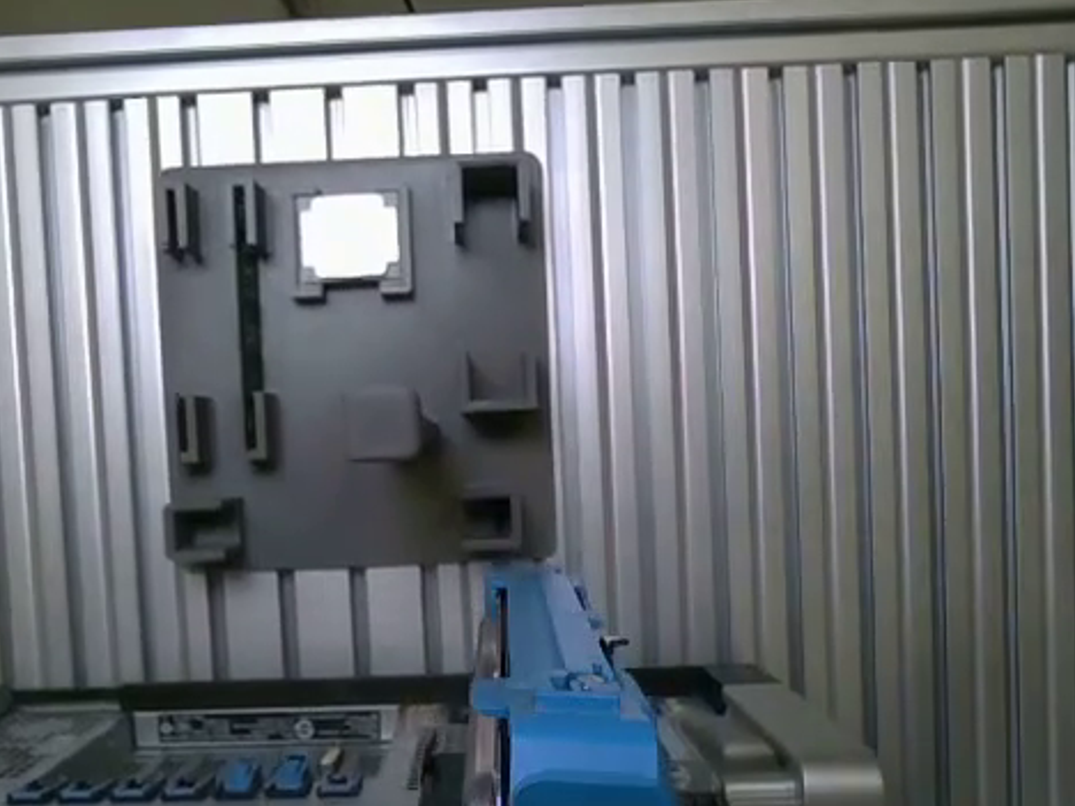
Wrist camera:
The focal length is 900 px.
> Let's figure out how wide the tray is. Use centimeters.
20.9
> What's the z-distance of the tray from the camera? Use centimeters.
48.3
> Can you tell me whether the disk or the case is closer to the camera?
disk
